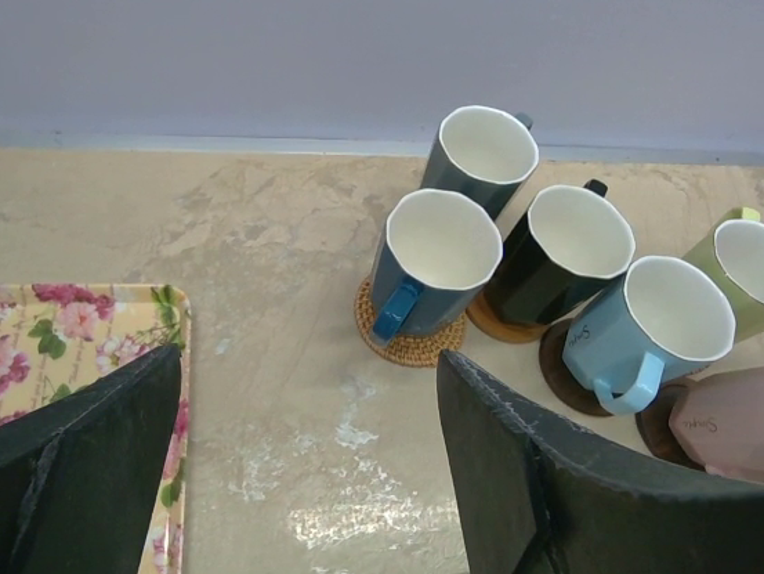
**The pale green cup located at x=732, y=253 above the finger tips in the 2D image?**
yes

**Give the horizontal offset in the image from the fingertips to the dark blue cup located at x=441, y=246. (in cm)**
right by 8.2 cm

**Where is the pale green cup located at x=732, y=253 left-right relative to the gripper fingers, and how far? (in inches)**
right by 12.9 in

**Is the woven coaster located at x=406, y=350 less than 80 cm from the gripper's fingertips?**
yes

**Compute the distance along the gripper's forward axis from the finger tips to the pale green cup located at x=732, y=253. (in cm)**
21.4 cm

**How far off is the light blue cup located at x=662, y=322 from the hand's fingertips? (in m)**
0.348 m

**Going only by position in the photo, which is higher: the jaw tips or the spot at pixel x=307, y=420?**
the jaw tips

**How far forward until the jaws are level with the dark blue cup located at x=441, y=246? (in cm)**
18.5 cm

